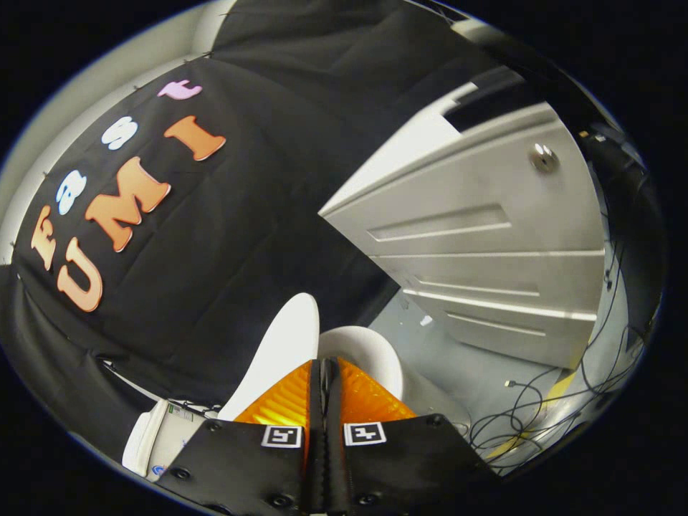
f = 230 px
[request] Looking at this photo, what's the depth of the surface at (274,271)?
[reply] I'd estimate 38.8 in.
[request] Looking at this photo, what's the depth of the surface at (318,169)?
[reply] I'd estimate 40.3 in.
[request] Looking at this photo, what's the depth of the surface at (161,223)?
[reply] I'd estimate 29.5 in.
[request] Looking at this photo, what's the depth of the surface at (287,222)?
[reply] I'd estimate 38.9 in.
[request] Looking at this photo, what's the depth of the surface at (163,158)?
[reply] I'd estimate 28.0 in.
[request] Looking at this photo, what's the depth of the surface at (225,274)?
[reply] I'd estimate 35.2 in.
